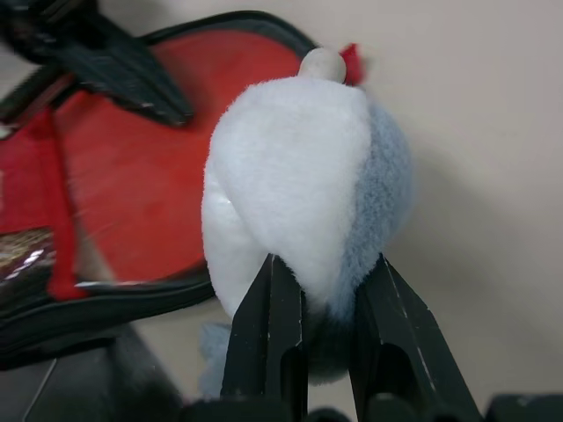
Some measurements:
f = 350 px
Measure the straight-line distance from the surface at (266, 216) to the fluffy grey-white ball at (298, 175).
1.1 cm

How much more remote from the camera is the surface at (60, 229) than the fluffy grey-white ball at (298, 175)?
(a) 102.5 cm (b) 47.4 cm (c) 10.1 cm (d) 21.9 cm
c

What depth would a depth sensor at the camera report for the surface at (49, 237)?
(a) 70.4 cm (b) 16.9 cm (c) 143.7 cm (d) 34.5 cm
b

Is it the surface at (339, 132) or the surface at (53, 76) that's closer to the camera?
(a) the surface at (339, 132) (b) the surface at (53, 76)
a

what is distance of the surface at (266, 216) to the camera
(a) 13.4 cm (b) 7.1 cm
b

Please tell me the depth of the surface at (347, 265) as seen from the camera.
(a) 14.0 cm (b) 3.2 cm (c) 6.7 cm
c

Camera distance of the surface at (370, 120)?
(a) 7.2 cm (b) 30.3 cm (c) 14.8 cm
a

